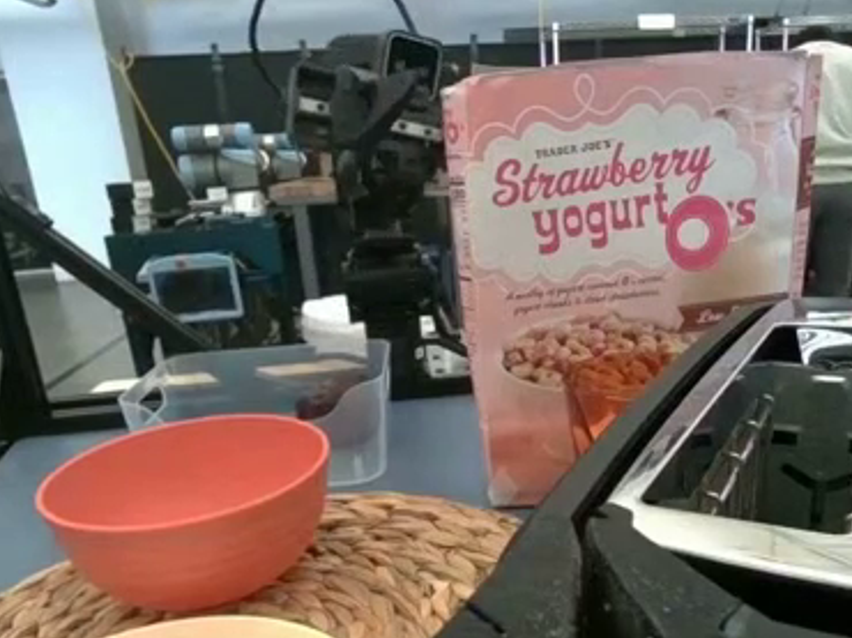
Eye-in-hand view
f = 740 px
[INFO] claw tip to the bowl near (125, 507) distance: 399 mm.
